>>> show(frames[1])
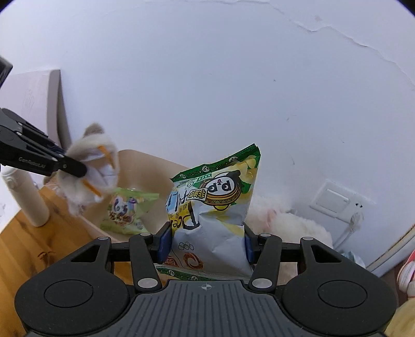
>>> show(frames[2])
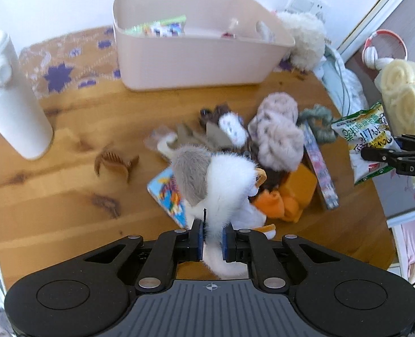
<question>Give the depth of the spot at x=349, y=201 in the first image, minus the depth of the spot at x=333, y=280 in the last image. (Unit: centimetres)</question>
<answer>31.6 centimetres</answer>
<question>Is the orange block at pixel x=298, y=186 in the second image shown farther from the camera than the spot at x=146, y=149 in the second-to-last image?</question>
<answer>nope</answer>
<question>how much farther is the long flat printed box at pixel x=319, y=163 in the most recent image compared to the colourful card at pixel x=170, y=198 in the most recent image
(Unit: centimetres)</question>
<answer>approximately 6.4 centimetres</answer>
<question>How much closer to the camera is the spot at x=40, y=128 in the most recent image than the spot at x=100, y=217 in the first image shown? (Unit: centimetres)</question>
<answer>13.2 centimetres</answer>
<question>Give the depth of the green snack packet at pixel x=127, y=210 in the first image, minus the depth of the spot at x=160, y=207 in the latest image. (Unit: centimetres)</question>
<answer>8.8 centimetres</answer>
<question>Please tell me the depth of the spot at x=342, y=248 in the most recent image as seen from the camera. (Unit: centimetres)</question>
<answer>approximately 31.6 centimetres</answer>
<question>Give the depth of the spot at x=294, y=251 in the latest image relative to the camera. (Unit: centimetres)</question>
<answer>approximately 7.7 centimetres</answer>
